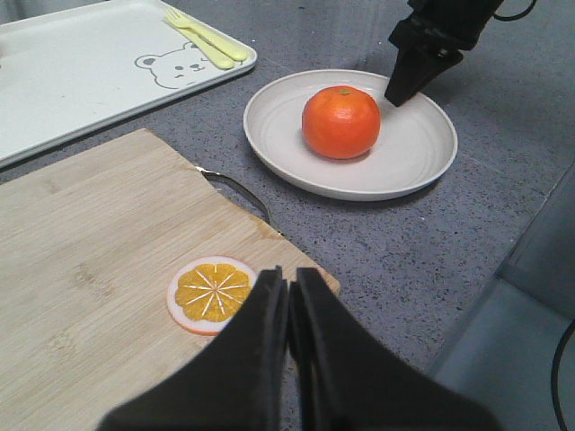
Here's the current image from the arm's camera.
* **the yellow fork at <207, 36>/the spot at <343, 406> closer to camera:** spot at <343, 406>
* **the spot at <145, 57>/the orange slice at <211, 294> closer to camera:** orange slice at <211, 294>
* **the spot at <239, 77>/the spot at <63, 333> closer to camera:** spot at <63, 333>
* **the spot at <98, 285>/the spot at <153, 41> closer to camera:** spot at <98, 285>
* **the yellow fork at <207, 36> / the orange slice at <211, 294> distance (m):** 0.400
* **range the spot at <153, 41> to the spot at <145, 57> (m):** 0.043
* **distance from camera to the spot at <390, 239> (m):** 0.350
